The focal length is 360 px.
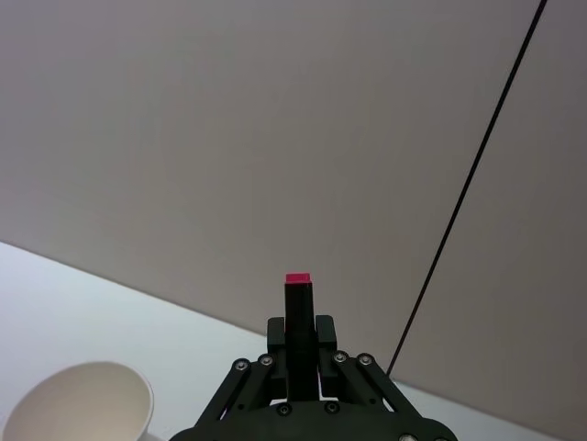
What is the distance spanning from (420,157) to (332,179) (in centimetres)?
8.5

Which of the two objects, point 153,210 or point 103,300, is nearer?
point 153,210

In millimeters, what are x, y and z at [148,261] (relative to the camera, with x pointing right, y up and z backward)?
(-191, -54, -480)

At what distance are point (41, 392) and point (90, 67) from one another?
315 mm

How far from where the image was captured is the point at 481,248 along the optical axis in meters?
0.346

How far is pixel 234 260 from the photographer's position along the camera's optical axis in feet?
1.441

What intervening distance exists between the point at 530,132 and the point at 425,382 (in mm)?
306

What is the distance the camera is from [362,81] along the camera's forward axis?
12.35 inches

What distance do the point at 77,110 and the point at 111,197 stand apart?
0.106 m

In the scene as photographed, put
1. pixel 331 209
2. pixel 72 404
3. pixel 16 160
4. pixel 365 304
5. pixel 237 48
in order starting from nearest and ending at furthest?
pixel 72 404 < pixel 237 48 < pixel 331 209 < pixel 365 304 < pixel 16 160

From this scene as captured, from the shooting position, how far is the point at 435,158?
32.3cm

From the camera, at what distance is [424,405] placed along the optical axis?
16.70 inches

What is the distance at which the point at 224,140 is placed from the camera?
0.375 meters

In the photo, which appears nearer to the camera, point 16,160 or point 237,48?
point 237,48

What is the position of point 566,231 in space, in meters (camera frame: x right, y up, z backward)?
(0.243, -0.010, -0.317)

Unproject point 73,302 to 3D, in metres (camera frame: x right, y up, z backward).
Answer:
(-0.285, -0.107, -0.468)

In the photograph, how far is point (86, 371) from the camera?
27.0cm

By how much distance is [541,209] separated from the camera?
315 mm

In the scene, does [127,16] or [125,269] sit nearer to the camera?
[127,16]

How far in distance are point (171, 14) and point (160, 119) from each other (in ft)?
0.337

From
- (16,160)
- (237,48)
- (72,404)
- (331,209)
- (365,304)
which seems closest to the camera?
(72,404)

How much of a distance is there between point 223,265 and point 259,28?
0.265 meters

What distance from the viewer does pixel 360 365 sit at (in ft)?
0.459
